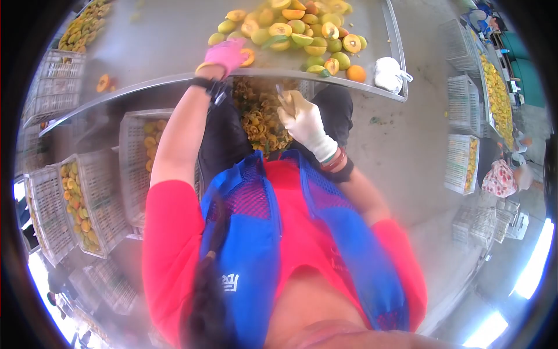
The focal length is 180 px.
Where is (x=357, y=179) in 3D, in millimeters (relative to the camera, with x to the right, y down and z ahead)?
(155, 2, 369)

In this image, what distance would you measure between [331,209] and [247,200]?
134 millimetres

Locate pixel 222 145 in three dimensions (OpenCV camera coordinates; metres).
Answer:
(-0.170, -0.089, 0.449)

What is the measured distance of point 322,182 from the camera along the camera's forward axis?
1.133 feet

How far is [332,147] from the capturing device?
355 millimetres

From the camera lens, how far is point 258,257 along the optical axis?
0.187m

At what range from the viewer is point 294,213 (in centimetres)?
27.3

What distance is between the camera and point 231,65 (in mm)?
308

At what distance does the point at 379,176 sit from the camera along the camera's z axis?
3.577 feet

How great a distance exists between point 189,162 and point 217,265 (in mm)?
199

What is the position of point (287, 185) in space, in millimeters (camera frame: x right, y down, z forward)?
(2, 13, 352)

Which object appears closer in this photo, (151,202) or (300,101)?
(151,202)

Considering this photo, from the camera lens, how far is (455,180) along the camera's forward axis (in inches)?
43.25

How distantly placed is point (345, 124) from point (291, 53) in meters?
0.289

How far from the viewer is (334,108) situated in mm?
455

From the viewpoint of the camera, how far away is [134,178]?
64.3cm

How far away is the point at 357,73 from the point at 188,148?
54.8 cm

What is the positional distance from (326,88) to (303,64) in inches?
4.57

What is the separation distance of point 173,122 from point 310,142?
26.8 cm
